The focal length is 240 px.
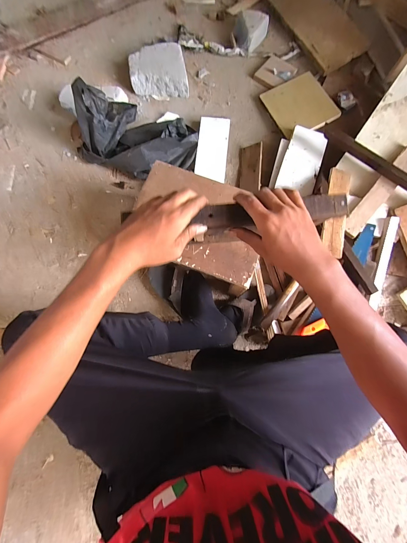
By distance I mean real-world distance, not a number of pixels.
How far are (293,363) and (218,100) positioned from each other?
926 mm

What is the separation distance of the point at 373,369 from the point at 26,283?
0.908m

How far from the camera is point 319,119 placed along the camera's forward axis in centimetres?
81.3

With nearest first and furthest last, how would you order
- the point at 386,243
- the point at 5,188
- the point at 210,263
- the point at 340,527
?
the point at 340,527 → the point at 210,263 → the point at 386,243 → the point at 5,188

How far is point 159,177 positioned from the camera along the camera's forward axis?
598 millimetres

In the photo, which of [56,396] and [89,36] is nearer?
[56,396]

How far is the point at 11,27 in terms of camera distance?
943 millimetres

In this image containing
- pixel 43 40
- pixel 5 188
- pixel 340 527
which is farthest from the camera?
pixel 43 40

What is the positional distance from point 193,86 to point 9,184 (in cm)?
74.3

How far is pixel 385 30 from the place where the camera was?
92.7 cm

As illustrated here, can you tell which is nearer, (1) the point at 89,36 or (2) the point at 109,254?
(2) the point at 109,254

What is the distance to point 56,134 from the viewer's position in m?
0.872

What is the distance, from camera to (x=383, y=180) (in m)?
0.722

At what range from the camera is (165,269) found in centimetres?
73.4

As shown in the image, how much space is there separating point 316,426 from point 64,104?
3.833 feet

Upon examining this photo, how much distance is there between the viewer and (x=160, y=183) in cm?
59.4

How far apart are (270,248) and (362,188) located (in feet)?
1.965

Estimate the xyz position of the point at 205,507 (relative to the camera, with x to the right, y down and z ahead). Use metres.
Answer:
(0.002, 0.278, 0.287)

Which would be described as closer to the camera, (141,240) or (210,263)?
(141,240)

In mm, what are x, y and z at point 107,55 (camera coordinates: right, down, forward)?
(-376, -851, 961)

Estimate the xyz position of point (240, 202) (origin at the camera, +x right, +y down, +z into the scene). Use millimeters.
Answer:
(53, -98, 348)

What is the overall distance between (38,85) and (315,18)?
108.6 centimetres

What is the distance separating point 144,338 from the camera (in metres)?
0.551
